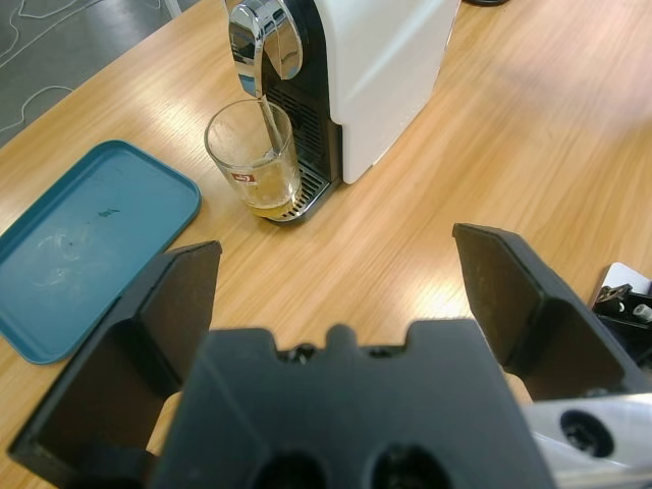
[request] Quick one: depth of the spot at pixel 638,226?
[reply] about 32.9 centimeters
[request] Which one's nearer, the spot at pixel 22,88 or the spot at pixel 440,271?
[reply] the spot at pixel 440,271
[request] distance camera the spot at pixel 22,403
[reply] about 27.7 centimeters
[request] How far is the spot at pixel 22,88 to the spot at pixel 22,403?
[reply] about 208.8 centimeters
